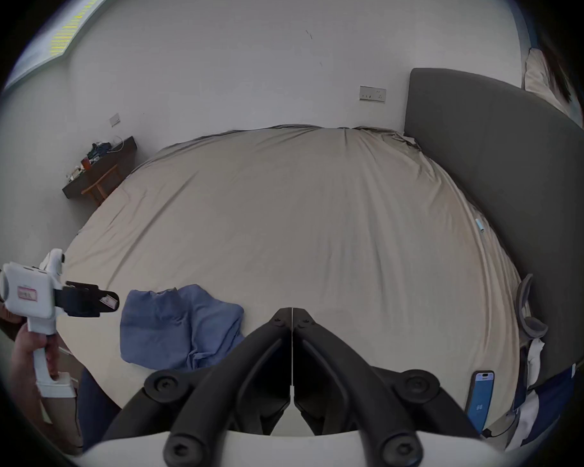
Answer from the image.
Compared with pixel 163,216, is pixel 197,271 farther from the camera? Return a boolean. false
depth of pixel 145,207
In cm, please. Round it. Number only. 59
I'm checking: pixel 375,204 further than 30 cm from the camera? Return a boolean. true
